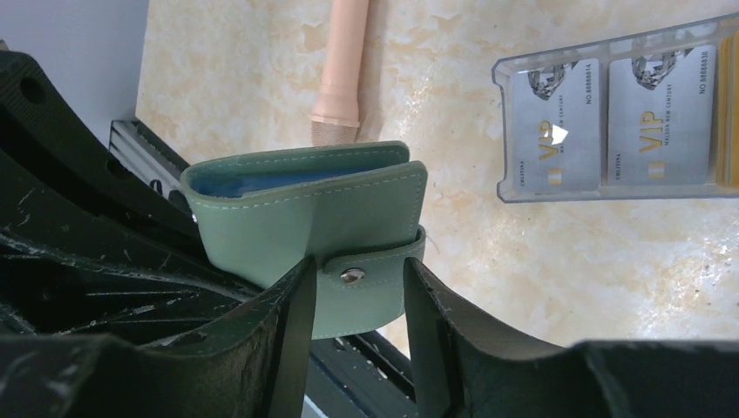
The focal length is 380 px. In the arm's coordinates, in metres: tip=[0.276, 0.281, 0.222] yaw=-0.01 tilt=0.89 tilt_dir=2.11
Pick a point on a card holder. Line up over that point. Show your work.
Card holder: pixel (324, 204)
Spot straight below the gripper: (359, 263)
Offset right in the picture ~ 0.005 m (measured in the arm's xy plane; from this camera angle, the point appears left of the landing spot)
Offset up in the picture ~ 0.026 m
Picture right, in the arm's axes = (cos(yaw), sin(yaw)) = (cos(-0.01), sin(-0.01)) = (1.000, -0.010)
Picture up, in the arm's axes = (-sin(yaw), cos(yaw)) = (0.010, 1.000)
Move = offset right * picture right + offset up * picture up = 0.005 * (1.000, -0.010) + 0.026 * (0.010, 1.000) = (0.005, 0.026) m
Target = tip + move = (0.276, 0.281) + (0.005, 0.026) = (0.281, 0.307) m
Distance to move = sqrt(0.005**2 + 0.026**2) = 0.026 m
Lined up before moving (within 0.02 m)? 0.026 >= 0.02, so no
